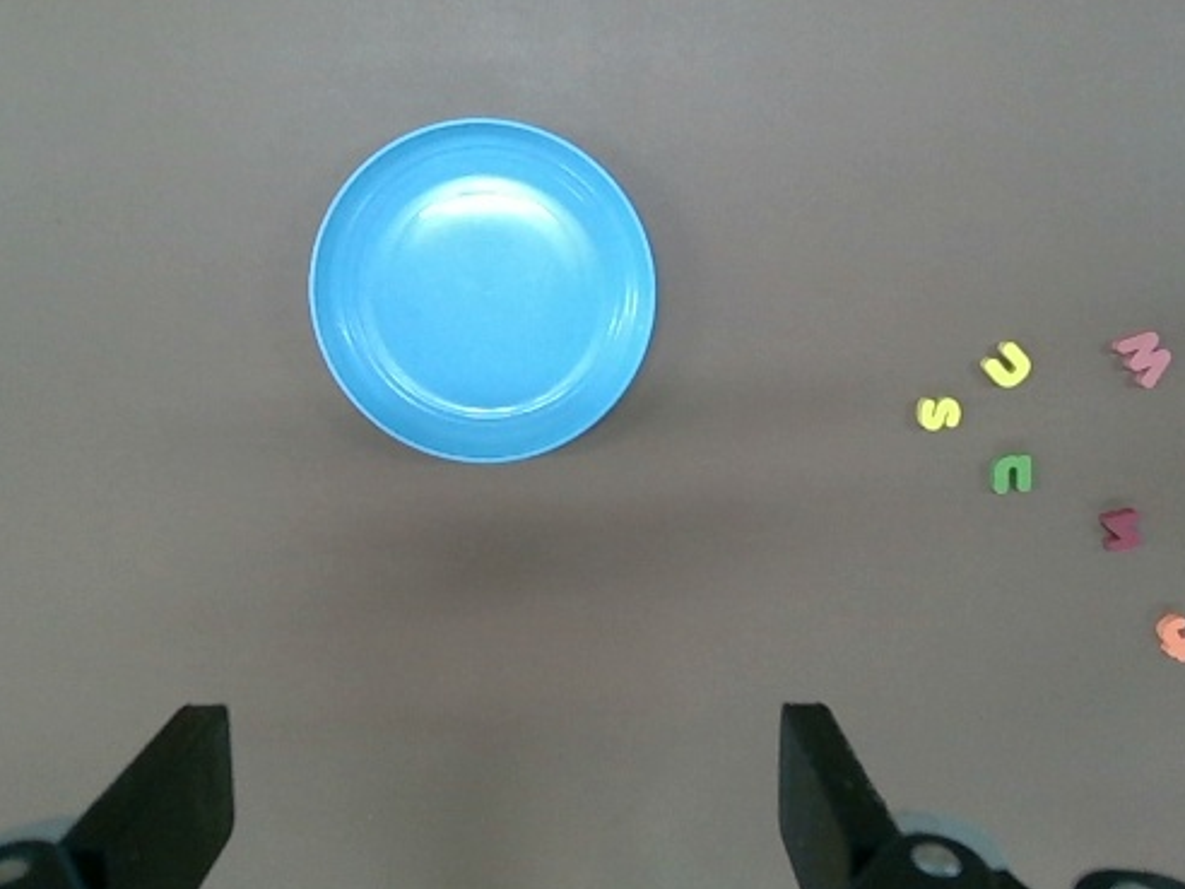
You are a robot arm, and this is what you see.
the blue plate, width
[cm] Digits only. 19.7
